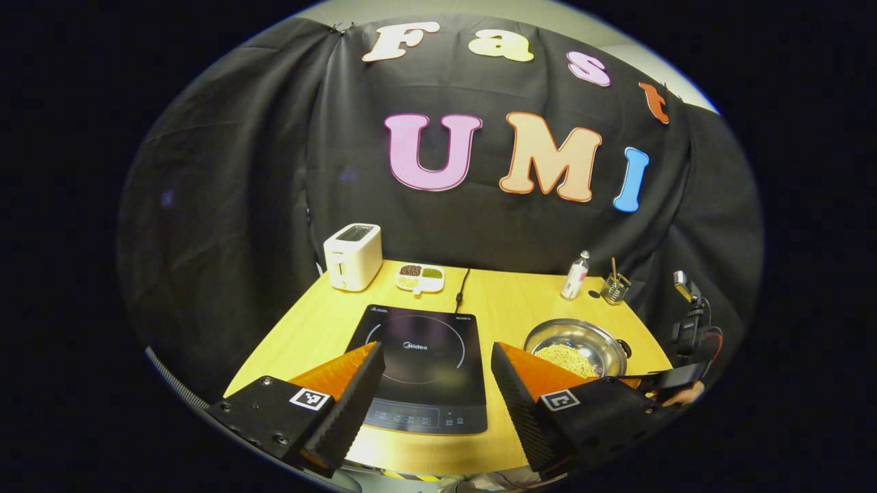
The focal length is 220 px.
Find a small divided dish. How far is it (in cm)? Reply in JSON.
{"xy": [418, 278], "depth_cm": 73.2}
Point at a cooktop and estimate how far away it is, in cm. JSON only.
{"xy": [430, 401], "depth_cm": 27.7}
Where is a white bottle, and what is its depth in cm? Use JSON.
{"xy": [577, 274], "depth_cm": 61.8}
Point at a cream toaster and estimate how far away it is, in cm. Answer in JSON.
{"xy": [351, 247], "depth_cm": 58.9}
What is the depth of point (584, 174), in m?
0.63
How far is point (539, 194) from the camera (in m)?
0.69
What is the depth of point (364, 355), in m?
0.12
